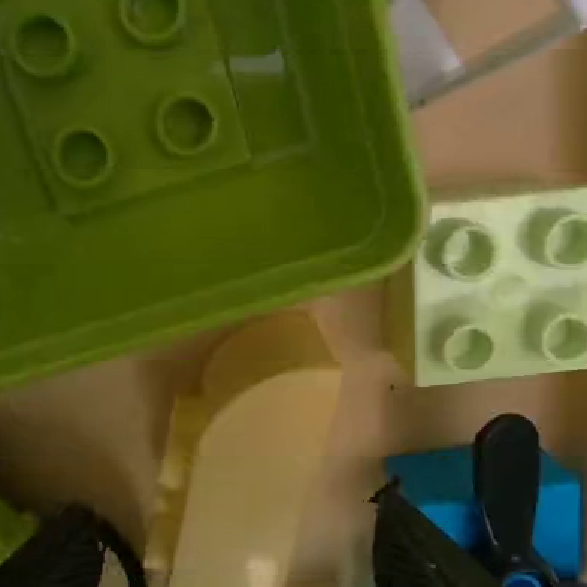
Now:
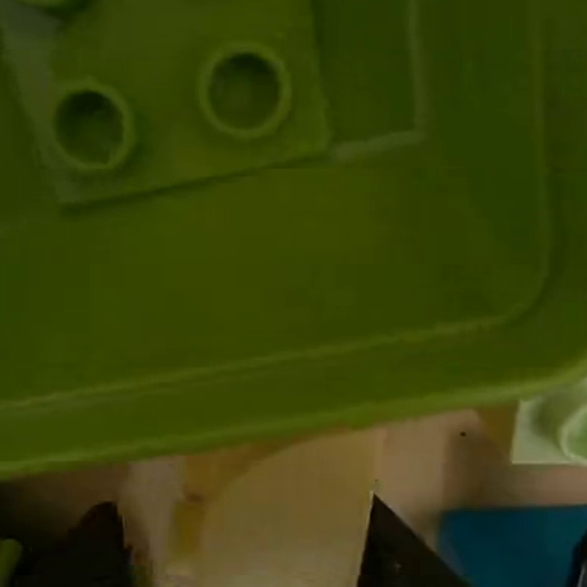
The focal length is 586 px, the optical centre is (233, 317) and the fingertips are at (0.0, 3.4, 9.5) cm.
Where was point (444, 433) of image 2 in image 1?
[378, 387]
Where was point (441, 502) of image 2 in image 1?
[382, 448]
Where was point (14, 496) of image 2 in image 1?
[26, 479]
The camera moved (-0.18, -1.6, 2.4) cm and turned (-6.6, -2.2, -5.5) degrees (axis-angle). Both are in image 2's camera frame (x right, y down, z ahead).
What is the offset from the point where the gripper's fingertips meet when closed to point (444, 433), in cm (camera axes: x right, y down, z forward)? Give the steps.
Match in image 1: (378, 387)
Lens distortion: small
Without the rotation = (378, 387) rotated by (6.6, 2.2, 5.5) degrees = (397, 334)
Disparity in y = 334 - 433 = -99 px
Pixels from centre = 334 - 317 = 17 px
Depth = (focal length * move down - pixels from centre * move ahead) / disparity = (586 * (-1.6) - 17 * 2.4) / (-99) = (-937.6 - 40.8) / (-99) = -978.4 / (-99) = 9.9 cm
Right of the camera = (x - centre x) * depth / focal length = (444 - 233) * 9.9 / 586 = 3.6 cm
Down from the camera = (y - centre y) * depth / focal length = (433 - 317) * 9.9 / 586 = 2.0 cm
Offset = (right, down, depth) - fingertips = (3.6, 2.0, 9.9) - (0.0, 3.4, 9.5) = (3.6, -1.4, 0.4) cm
Is that point where the fingertips would close? maybe
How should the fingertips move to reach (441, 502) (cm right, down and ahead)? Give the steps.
Match in image 1: (382, 448)
Lens distortion: small
Without the rotation = (382, 448) rotated by (6.6, 2.2, 5.5) degrees = (393, 394)
Disparity in y = 394 - 502 = -108 px
Pixels from centre = 394 - 317 = 77 px
Depth = (focal length * move down - pixels from centre * move ahead) / disparity = (586 * (-1.6) - 77 * 2.4) / (-108) = (-937.6 - 184.8) / (-108) = -1122.4 / (-108) = 10.4 cm
Right of the camera = (x - centre x) * depth / focal length = (441 - 233) * 10.4 / 586 = 3.7 cm
Down from the camera = (y - centre y) * depth / focal length = (502 - 317) * 10.4 / 586 = 3.3 cm
Offset = (right, down, depth) - fingertips = (3.7, 3.3, 10.4) - (0.0, 3.4, 9.5) = (3.7, -0.1, 0.9) cm
Is that point where the fingertips would close? maybe
